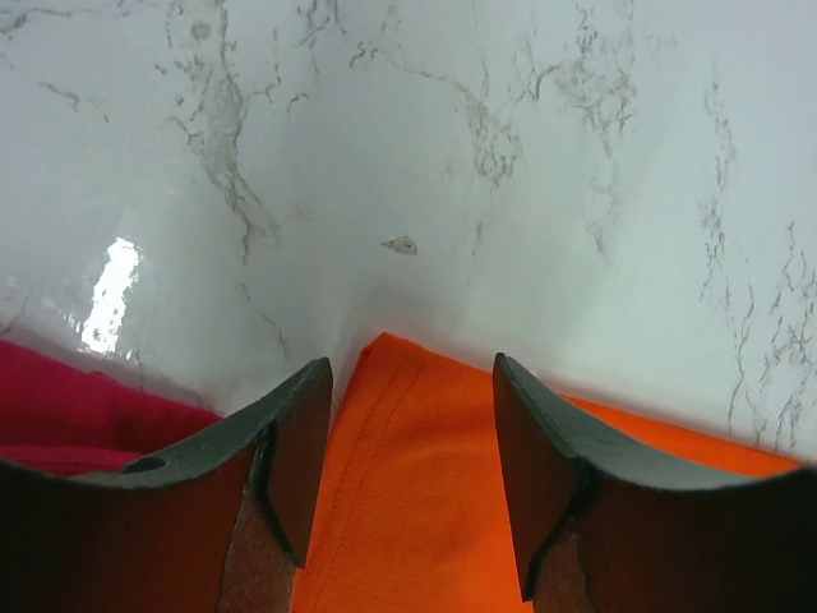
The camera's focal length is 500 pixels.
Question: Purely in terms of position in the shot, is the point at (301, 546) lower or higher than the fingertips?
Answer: Lower.

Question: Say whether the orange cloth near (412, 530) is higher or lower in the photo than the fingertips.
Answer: Lower.

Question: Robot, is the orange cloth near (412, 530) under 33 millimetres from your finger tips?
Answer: No.

